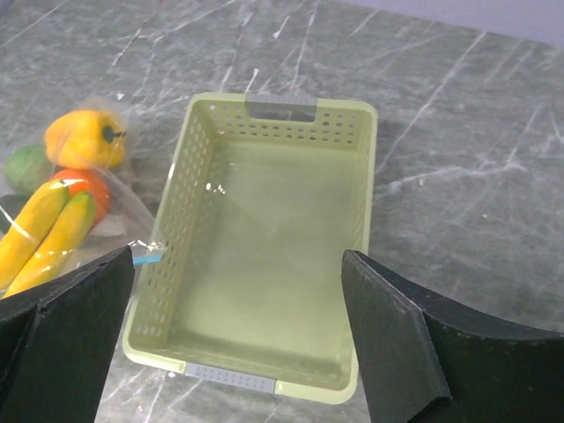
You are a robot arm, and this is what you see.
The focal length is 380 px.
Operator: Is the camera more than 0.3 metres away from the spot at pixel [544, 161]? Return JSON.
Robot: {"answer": true}
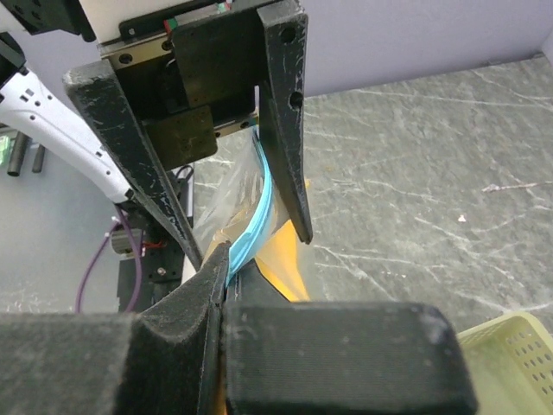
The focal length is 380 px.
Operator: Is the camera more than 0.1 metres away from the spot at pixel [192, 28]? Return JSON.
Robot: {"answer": true}
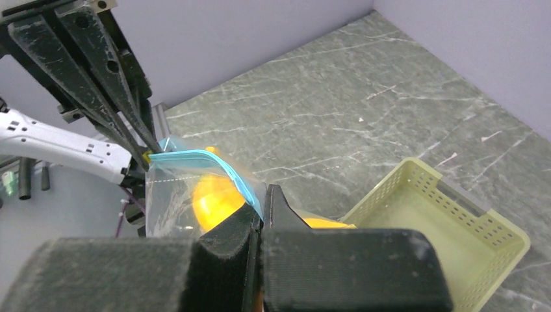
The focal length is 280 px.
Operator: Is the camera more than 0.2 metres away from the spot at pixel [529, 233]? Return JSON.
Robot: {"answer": true}
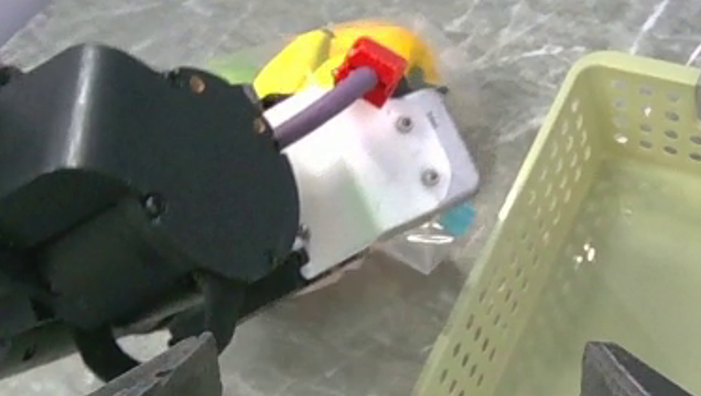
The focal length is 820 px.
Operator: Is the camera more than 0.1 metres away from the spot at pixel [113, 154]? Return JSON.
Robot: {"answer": true}
